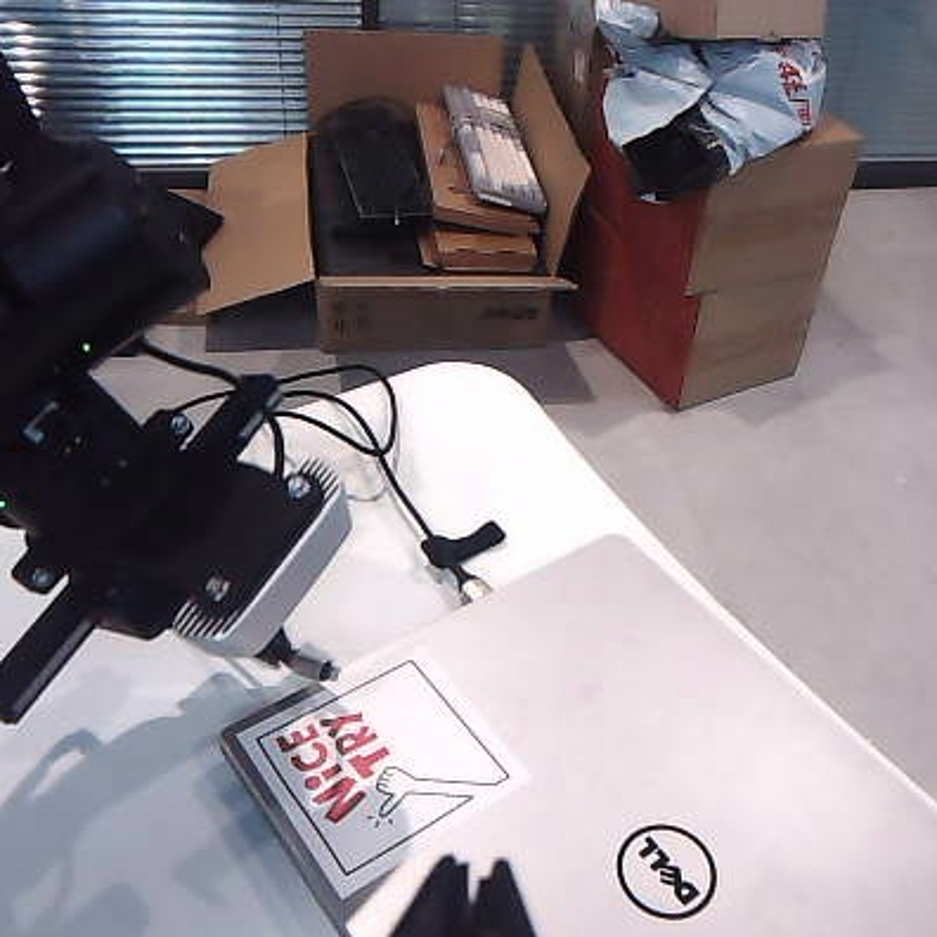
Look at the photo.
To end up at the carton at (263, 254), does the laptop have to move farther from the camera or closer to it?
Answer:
farther
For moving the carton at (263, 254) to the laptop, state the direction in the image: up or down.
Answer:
down
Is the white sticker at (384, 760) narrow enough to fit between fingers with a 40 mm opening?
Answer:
no
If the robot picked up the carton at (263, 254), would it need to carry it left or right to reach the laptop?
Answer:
right
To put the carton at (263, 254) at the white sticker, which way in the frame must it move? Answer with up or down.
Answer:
down
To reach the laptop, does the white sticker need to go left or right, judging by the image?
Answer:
right
